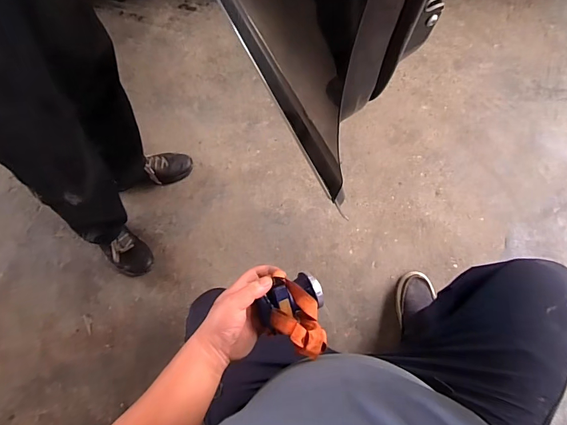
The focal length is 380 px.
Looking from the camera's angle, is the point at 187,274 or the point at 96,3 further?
the point at 96,3

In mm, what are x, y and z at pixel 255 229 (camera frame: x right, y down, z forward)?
(-82, 50, 1088)

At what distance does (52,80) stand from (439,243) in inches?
38.66

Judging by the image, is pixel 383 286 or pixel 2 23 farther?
pixel 383 286

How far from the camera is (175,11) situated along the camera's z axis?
1.383 metres

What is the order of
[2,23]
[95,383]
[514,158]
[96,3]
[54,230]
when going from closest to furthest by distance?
1. [2,23]
2. [95,383]
3. [54,230]
4. [514,158]
5. [96,3]

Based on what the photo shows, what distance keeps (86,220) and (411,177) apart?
89.6 cm

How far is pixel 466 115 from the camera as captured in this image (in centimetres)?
123.8

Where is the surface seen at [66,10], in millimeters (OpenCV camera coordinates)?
(-344, -320, 597)

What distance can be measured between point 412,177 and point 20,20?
99.9cm

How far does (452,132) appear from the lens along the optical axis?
1.214m

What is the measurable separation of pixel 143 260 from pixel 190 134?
424 millimetres

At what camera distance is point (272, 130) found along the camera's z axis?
1.199 meters

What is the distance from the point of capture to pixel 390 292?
3.341 feet

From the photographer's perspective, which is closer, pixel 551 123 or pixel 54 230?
pixel 54 230

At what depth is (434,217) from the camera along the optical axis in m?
1.101

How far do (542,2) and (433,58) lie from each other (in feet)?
1.667

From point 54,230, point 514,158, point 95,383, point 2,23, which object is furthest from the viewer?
point 514,158

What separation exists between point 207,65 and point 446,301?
108.2 centimetres

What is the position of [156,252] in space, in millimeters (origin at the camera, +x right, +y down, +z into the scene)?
(-348, 110, 1034)

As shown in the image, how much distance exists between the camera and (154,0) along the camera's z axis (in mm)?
1406

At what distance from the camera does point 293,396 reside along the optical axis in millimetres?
387

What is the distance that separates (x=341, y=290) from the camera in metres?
1.014
